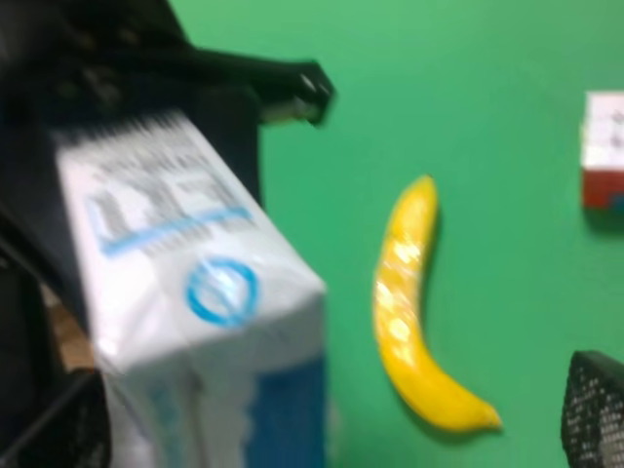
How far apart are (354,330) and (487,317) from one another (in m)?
0.09

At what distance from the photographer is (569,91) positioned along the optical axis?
17.99 inches

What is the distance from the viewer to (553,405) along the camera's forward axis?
383 millimetres

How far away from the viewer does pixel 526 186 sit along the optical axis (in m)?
0.44

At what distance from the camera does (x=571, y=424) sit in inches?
4.35

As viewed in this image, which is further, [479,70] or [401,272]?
[479,70]

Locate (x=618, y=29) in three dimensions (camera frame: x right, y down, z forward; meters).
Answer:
(0.243, -0.164, 0.466)

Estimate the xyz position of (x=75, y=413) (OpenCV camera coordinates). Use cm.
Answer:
(-3.8, 2.8, 9.6)

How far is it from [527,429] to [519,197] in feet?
0.54

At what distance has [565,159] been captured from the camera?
17.29 inches

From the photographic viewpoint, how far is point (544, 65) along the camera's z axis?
0.47 m

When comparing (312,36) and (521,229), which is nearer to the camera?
(521,229)

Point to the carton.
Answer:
(196, 293)

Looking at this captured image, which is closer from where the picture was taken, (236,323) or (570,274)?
(236,323)

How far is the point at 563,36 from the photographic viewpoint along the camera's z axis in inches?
18.73

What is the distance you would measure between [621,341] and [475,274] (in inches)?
3.99

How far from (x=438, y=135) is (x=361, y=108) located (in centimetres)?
6.9

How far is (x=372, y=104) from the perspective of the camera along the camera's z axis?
1.602ft
